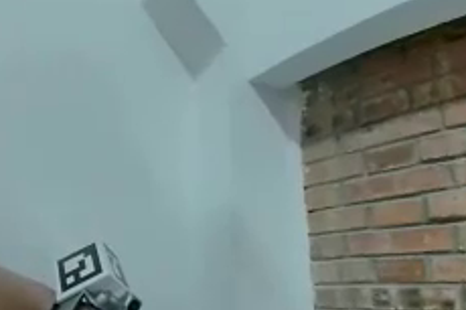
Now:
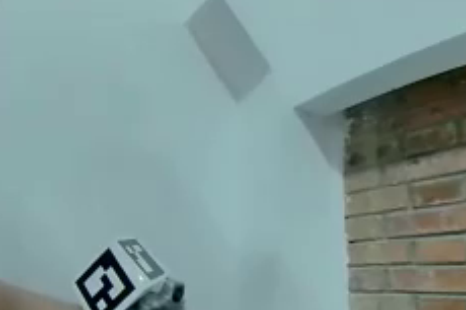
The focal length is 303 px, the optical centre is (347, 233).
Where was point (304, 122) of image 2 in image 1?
[260, 95]
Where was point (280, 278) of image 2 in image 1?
[241, 248]
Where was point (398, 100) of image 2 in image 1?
[351, 70]
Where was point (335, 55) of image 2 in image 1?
[288, 28]
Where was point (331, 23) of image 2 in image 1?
out of view
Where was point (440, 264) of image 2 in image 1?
[395, 226]
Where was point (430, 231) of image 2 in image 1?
[384, 196]
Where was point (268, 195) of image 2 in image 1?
[225, 167]
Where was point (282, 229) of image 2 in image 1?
[240, 200]
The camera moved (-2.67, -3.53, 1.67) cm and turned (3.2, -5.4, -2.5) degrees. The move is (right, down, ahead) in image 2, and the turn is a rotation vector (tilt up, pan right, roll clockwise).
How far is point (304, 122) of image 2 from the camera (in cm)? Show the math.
Same point in image 1: (260, 95)
Lens distortion: too large to triangulate
Estimated depth ~ 69.1 cm
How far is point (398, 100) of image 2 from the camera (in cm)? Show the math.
Same point in image 1: (351, 70)
Lens distortion: too large to triangulate
Estimated depth ~ 67.3 cm
